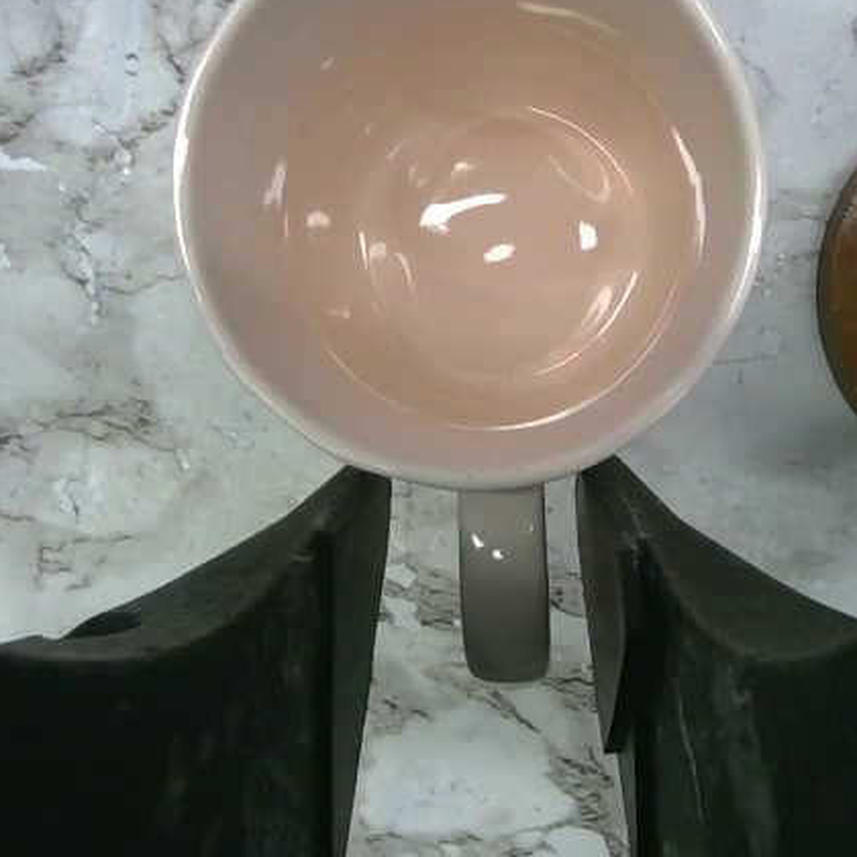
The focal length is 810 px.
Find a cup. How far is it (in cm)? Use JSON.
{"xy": [472, 178], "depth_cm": 14.5}
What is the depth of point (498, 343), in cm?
14.2
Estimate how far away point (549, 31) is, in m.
0.132
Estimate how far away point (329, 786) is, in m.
0.097
